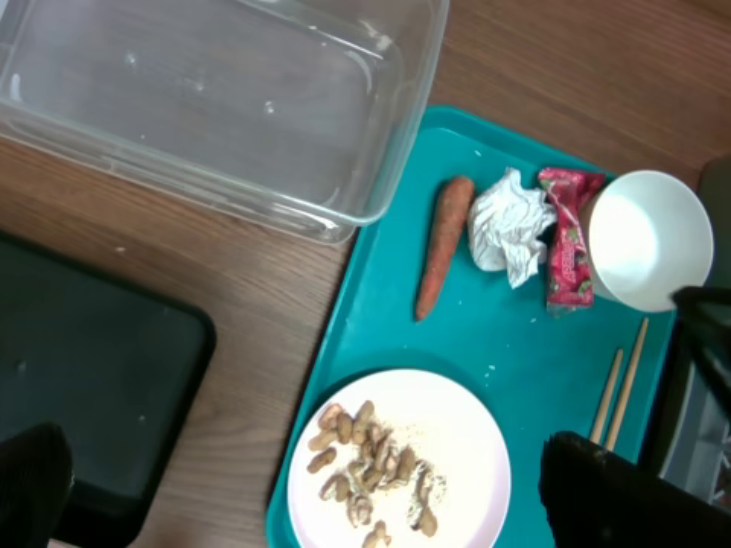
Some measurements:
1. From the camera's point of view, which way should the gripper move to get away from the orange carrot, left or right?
Left.
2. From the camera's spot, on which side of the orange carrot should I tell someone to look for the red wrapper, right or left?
Right.
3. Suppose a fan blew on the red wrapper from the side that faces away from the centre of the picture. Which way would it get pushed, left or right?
Left.
